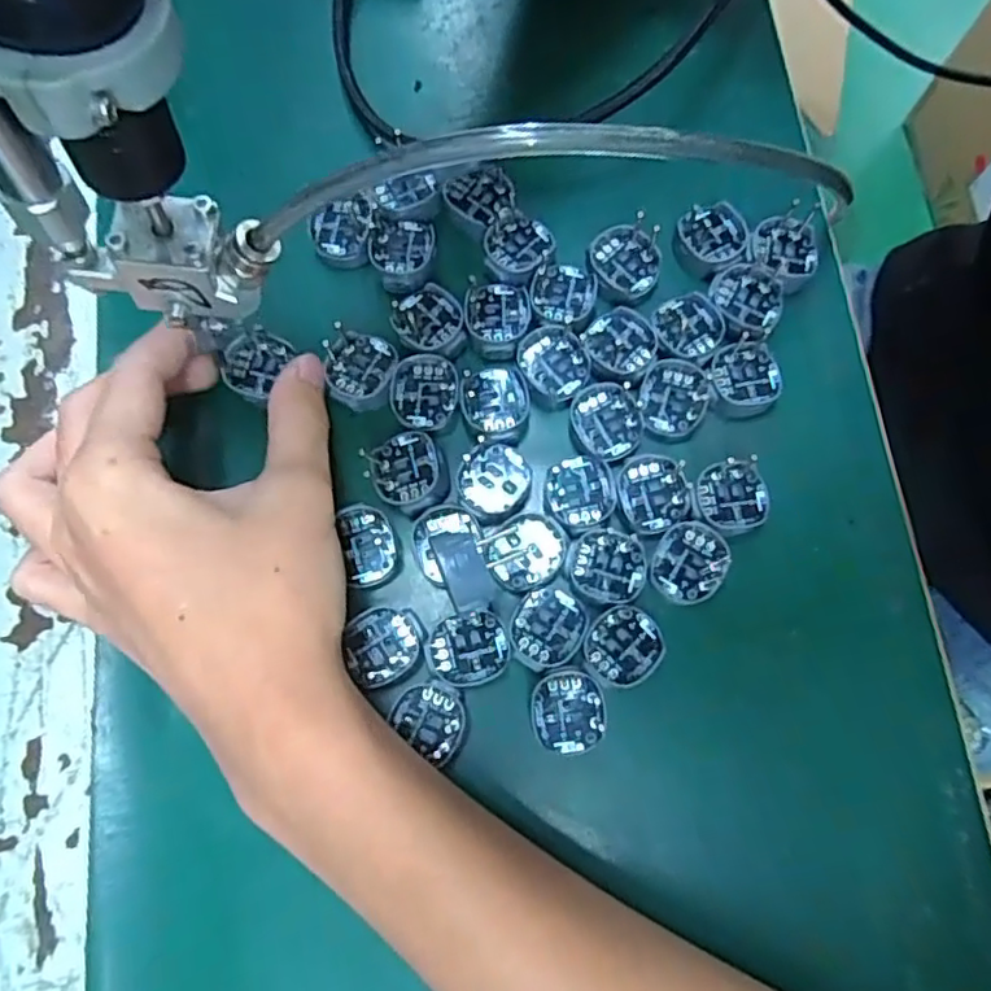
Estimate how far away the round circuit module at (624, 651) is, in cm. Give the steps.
Opposite edges: (623, 605), (623, 687)
Real size ≈ 2.8 cm
Size in the image = 687 - 605 = 82 px
Focal length ≈ 740 px
Depth = focal length × real size / size in the image = 740 × 2.8 / 82 = 25.3 cm
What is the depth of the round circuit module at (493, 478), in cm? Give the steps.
Opposite edges: (493, 442), (493, 522)
Real size ≈ 2.9 cm
Size in the image = 522 - 442 = 80 px
Depth = focal length × real size / size in the image = 740 × 2.9 / 80 = 26.8 cm
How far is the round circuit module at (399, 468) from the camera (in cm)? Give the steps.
Opposite edges: (391, 437), (425, 510)
Real size ≈ 2.9 cm
Size in the image = √((425 - 391)² + (510 - 437)²) = 81 px
Depth = focal length × real size / size in the image = 740 × 2.9 / 81 = 26.5 cm
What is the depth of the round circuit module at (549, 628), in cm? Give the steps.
Opposite edges: (552, 583), (552, 669)
Real size ≈ 2.9 cm
Size in the image = 669 - 583 = 86 px
Depth = focal length × real size / size in the image = 740 × 2.9 / 86 = 25.0 cm
